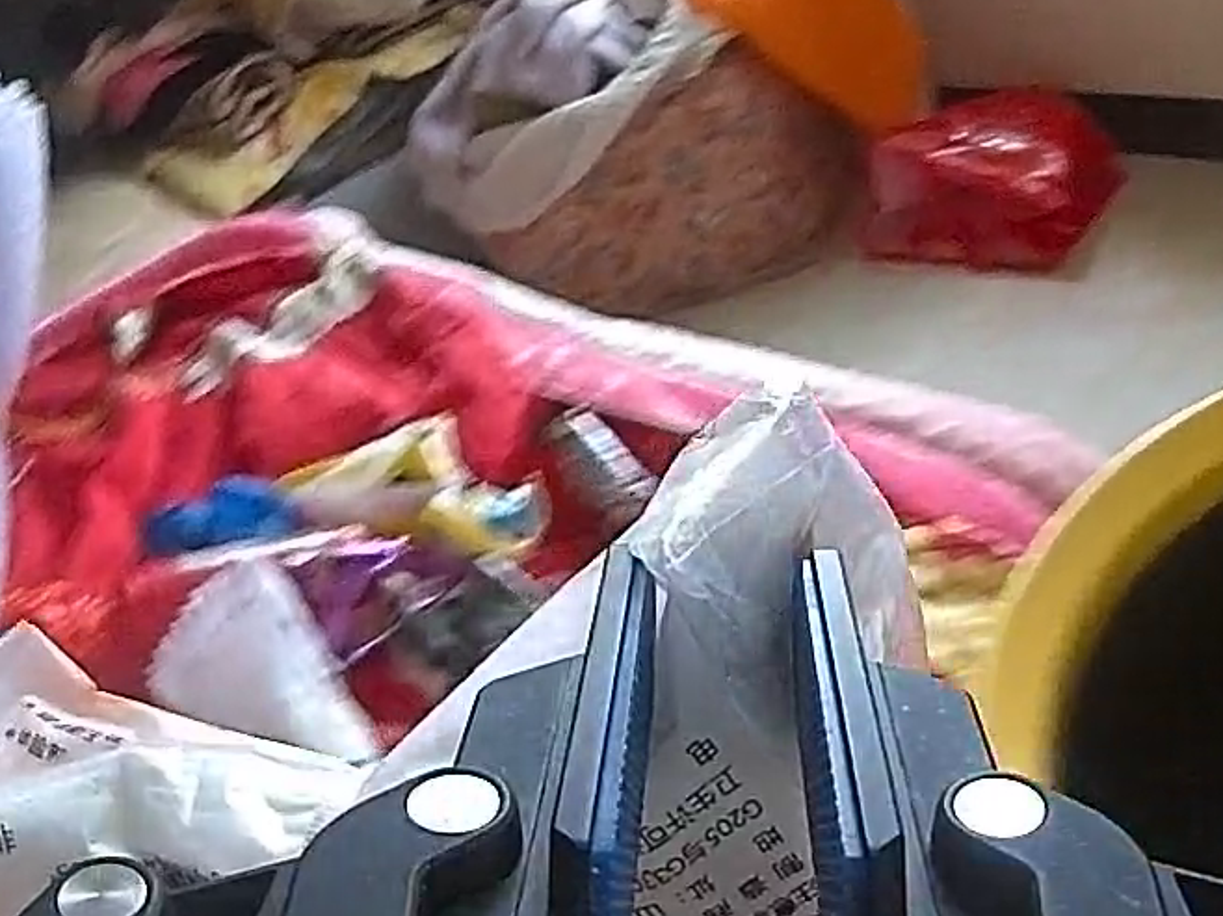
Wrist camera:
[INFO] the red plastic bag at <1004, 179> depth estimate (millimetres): 1437
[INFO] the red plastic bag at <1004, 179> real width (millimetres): 348
